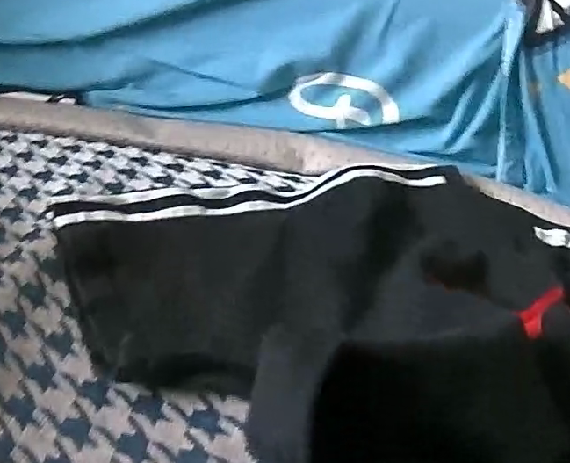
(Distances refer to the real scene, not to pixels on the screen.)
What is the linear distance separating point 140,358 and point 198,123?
0.829 feet

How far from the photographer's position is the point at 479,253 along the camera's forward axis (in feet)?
1.238

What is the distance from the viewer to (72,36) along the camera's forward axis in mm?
470

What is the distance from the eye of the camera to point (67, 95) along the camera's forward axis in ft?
1.578

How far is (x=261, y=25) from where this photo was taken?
0.465 metres

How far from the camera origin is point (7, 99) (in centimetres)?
46.8

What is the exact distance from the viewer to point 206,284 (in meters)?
0.322

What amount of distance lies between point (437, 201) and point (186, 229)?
166 mm

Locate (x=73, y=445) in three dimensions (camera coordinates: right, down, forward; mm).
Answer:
(-83, 80, 235)

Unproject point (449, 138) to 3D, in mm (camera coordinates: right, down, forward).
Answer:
(118, -71, 467)

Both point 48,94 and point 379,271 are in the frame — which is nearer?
point 379,271

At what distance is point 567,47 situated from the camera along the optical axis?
0.452m

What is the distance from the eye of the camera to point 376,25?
0.460 metres

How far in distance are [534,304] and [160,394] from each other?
0.203 metres

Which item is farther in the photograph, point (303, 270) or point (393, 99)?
point (393, 99)

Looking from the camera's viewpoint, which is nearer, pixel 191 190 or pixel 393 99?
pixel 191 190

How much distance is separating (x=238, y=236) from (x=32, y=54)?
0.257m

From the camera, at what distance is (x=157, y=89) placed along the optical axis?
48.2 centimetres

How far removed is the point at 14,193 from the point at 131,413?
0.187 m

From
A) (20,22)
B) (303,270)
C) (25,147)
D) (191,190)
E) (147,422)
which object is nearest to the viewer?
(147,422)

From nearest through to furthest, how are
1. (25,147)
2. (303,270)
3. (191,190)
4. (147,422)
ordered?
(147,422)
(303,270)
(191,190)
(25,147)

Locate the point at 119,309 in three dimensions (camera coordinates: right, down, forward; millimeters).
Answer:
(-78, 35, 301)

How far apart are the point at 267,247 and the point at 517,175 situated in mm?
220
